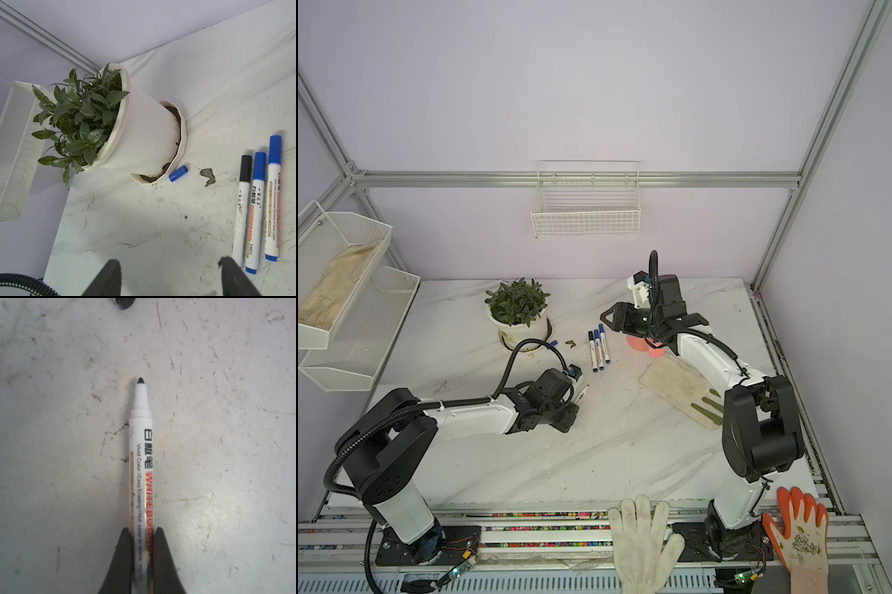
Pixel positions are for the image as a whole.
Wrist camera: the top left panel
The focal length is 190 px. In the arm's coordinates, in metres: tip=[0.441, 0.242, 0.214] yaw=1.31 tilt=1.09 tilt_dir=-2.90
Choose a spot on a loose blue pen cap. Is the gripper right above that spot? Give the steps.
Loose blue pen cap: pixel (178, 173)
Spot straight below the gripper: (273, 257)
Gap right in the image ~ -0.128 m
Gap up in the image ~ 0.121 m
Image right, in the arm's axes = (cos(yaw), sin(yaw)) = (cos(1.31), sin(1.31)) = (0.258, 0.966)
Image up, in the arm's axes = (-sin(yaw), cos(yaw)) = (-0.966, 0.258)
Move = gap right * image right + gap up * image up = -0.128 * (0.258, 0.966) + 0.121 * (-0.966, 0.258) = (-0.150, -0.092) m
New position = tip + move = (0.441, 0.242) + (-0.150, -0.092) = (0.291, 0.150) m
Length of the move = sqrt((-0.150)**2 + (-0.092)**2) = 0.176 m
Lined up (within 0.02 m)? 0.176 >= 0.02, so no
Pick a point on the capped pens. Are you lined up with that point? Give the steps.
Capped pens: pixel (257, 211)
Spot straight below the gripper: (273, 257)
Gap right in the image ~ -0.009 m
Gap up in the image ~ 0.047 m
Image right, in the arm's axes = (cos(yaw), sin(yaw)) = (cos(1.31), sin(1.31)) = (0.258, 0.966)
Image up, in the arm's axes = (-sin(yaw), cos(yaw)) = (-0.966, 0.258)
Move = gap right * image right + gap up * image up = -0.009 * (0.258, 0.966) + 0.047 * (-0.966, 0.258) = (-0.048, 0.003) m
New position = tip + move = (0.441, 0.242) + (-0.048, 0.003) = (0.393, 0.245) m
Length of the move = sqrt((-0.048)**2 + 0.003**2) = 0.048 m
Lined up (within 0.02 m)? 0.048 >= 0.02, so no
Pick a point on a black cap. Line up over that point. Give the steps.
Black cap: pixel (245, 168)
Spot straight below the gripper: (273, 257)
Gap right in the image ~ -0.012 m
Gap up in the image ~ 0.100 m
Image right, in the arm's axes = (cos(yaw), sin(yaw)) = (cos(1.31), sin(1.31)) = (0.258, 0.966)
Image up, in the arm's axes = (-sin(yaw), cos(yaw)) = (-0.966, 0.258)
Move = gap right * image right + gap up * image up = -0.012 * (0.258, 0.966) + 0.100 * (-0.966, 0.258) = (-0.100, 0.014) m
New position = tip + move = (0.441, 0.242) + (-0.100, 0.014) = (0.341, 0.256) m
Length of the move = sqrt((-0.100)**2 + 0.014**2) = 0.101 m
Lined up before moving (within 0.02 m)? 0.101 >= 0.02, so no
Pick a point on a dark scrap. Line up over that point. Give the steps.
Dark scrap: pixel (207, 175)
Spot straight below the gripper: (273, 257)
Gap right in the image ~ -0.076 m
Gap up in the image ~ 0.108 m
Image right, in the arm's axes = (cos(yaw), sin(yaw)) = (cos(1.31), sin(1.31)) = (0.258, 0.966)
Image up, in the arm's axes = (-sin(yaw), cos(yaw)) = (-0.966, 0.258)
Move = gap right * image right + gap up * image up = -0.076 * (0.258, 0.966) + 0.108 * (-0.966, 0.258) = (-0.124, -0.046) m
New position = tip + move = (0.441, 0.242) + (-0.124, -0.046) = (0.317, 0.196) m
Length of the move = sqrt((-0.124)**2 + (-0.046)**2) = 0.132 m
Lined up before moving (within 0.02 m)? 0.132 >= 0.02, so no
